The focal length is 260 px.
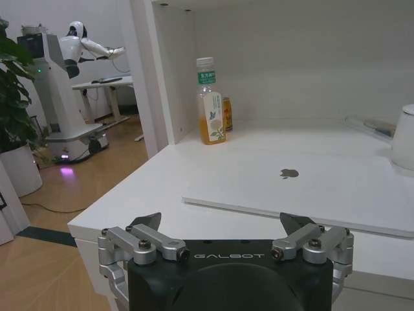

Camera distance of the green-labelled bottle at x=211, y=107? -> 0.60 m
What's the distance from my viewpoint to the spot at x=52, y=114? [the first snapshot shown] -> 2.62 m
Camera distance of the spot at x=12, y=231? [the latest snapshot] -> 1.66 m
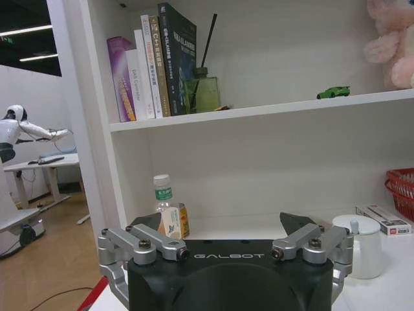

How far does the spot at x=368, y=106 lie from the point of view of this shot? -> 0.74 m
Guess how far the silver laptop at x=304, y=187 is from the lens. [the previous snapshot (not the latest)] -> 0.39 m
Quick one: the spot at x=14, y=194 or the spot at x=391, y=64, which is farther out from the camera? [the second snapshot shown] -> the spot at x=14, y=194
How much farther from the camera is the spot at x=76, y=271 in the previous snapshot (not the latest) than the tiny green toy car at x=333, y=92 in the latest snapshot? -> 0.75 m
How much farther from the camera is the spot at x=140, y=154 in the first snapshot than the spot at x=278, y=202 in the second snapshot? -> 1.98 m
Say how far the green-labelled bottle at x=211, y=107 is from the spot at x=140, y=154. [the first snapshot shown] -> 2.33 m
